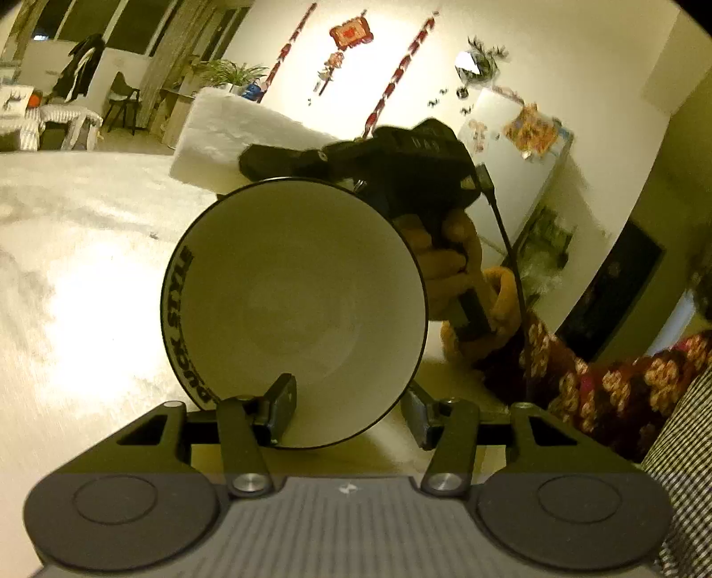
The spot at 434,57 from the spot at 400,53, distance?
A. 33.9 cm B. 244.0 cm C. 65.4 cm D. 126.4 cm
A
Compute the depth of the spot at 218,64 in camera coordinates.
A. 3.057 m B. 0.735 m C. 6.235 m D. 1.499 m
A
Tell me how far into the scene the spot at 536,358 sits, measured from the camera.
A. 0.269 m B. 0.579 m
A
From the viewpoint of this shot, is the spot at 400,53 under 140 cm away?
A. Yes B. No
B
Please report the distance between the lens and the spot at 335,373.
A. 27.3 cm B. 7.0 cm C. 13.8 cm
C
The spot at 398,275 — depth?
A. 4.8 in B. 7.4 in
A
